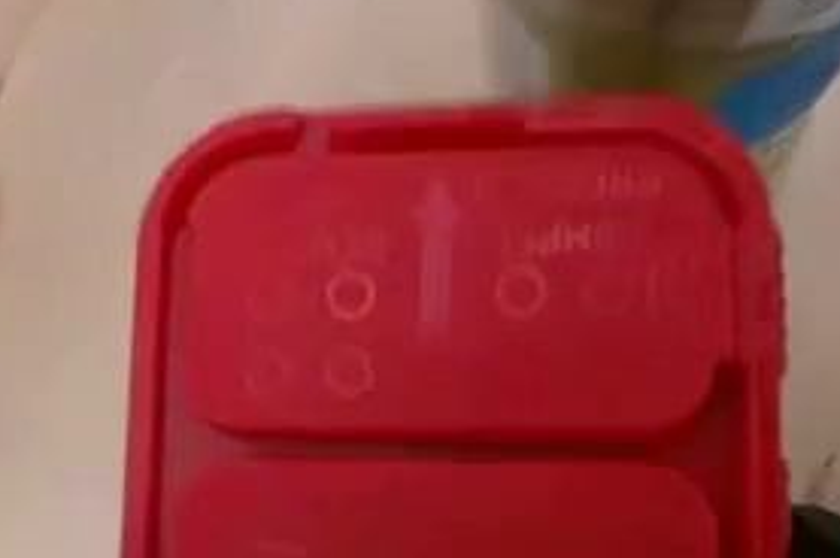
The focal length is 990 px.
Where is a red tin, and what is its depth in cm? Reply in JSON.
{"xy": [447, 535], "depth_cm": 7.2}
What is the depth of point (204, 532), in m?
0.07
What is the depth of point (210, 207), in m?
0.08
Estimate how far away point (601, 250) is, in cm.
7.4
